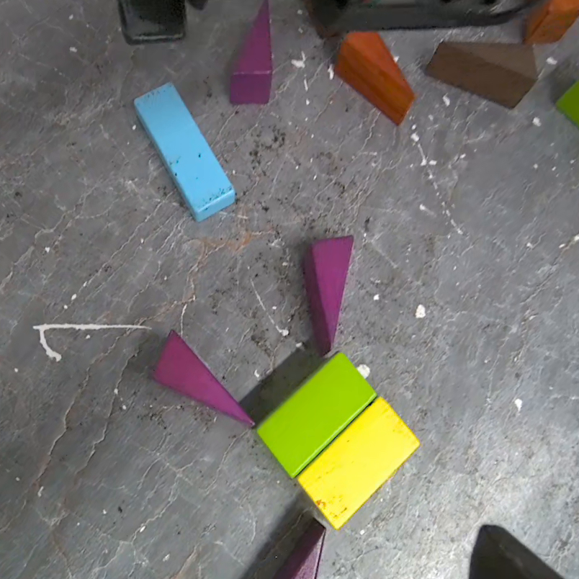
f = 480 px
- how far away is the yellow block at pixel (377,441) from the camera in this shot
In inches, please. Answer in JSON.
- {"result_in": 9.5}
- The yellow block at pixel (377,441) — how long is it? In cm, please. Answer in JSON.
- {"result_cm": 5.8}
